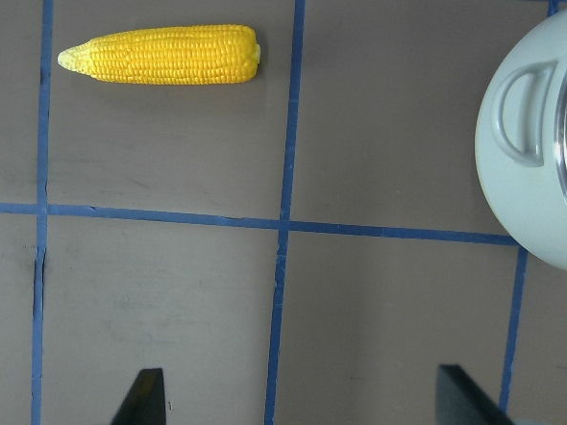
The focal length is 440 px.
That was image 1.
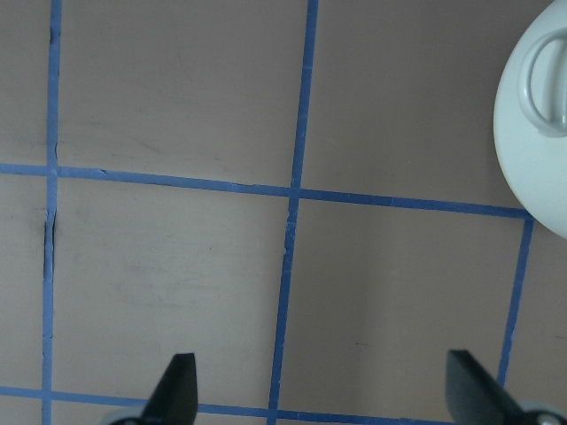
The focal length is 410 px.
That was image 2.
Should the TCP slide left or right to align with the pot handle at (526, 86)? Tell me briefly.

Right!

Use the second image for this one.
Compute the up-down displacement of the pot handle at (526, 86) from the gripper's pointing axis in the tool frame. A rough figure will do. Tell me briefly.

Just 13 cm up.

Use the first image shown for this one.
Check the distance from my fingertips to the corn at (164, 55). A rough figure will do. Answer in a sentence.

It's 31 cm.

